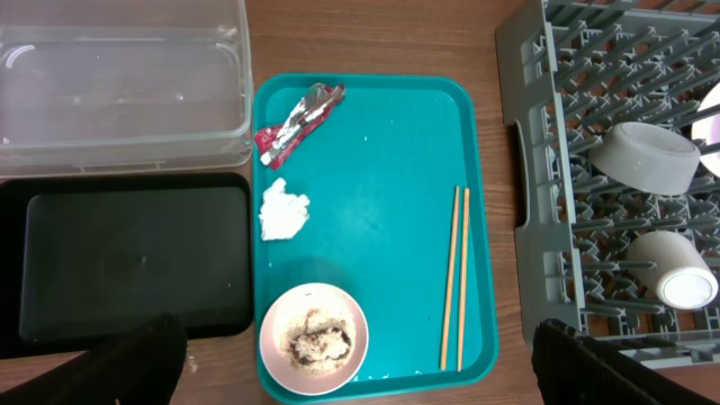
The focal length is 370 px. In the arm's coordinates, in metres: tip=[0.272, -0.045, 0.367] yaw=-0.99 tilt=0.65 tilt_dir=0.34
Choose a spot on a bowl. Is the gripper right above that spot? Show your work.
Bowl: at (311, 296)
Going straight down, the gripper lands at: (308, 283)
Gap right in the image ≈ 0.004 m
Gap up in the image ≈ -0.016 m
Image right, in the arm's axes = (cos(yaw), sin(yaw)) = (cos(-0.99), sin(-0.99)) = (0.549, -0.836)
Image up, in the arm's axes = (-sin(yaw), cos(yaw)) = (0.836, 0.549)
Move = gap right × image right + gap up × image up = 0.004 × (0.549, -0.836) + (-0.016) × (0.836, 0.549) = (-0.011, -0.012) m
Target = tip + move = (0.272, -0.045) + (-0.011, -0.012) = (0.261, -0.057) m
Length of the move = √((-0.011)² + (-0.012)²) = 0.016 m
Lined up (within 0.02 m)? 0.016 < 0.02, so yes
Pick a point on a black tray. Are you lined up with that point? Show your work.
Black tray: at (126, 246)
Going straight down, the gripper lands at: (308, 283)
Gap right in the image ≈ -0.215 m
Gap up in the image ≈ 0.041 m
Image right, in the arm's axes = (cos(yaw), sin(yaw)) = (cos(-0.99), sin(-0.99)) = (0.549, -0.836)
Image up, in the arm's axes = (-sin(yaw), cos(yaw)) = (0.836, 0.549)
Move = gap right × image right + gap up × image up = -0.215 × (0.549, -0.836) + 0.041 × (0.836, 0.549) = (-0.084, 0.202) m
Target = tip + move = (0.272, -0.045) + (-0.084, 0.202) = (0.188, 0.157) m
Length of the move = √((-0.084)² + 0.202²) = 0.219 m
Lined up (within 0.02 m)? 0.219 ≥ 0.02, so no
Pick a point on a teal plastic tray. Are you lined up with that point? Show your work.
Teal plastic tray: at (378, 167)
Going straight down, the gripper lands at: (308, 283)
Gap right in the image ≈ 0.091 m
Gap up in the image ≈ 0.153 m
Image right, in the arm's axes = (cos(yaw), sin(yaw)) = (cos(-0.99), sin(-0.99)) = (0.549, -0.836)
Image up, in the arm's axes = (-sin(yaw), cos(yaw)) = (0.836, 0.549)
Move = gap right × image right + gap up × image up = 0.091 × (0.549, -0.836) + 0.153 × (0.836, 0.549) = (0.178, 0.008) m
Target = tip + move = (0.272, -0.045) + (0.178, 0.008) = (0.450, -0.037) m
Length of the move = √(0.178² + 0.008²) = 0.178 m
Lined up (within 0.02 m)? 0.178 ≥ 0.02, so no
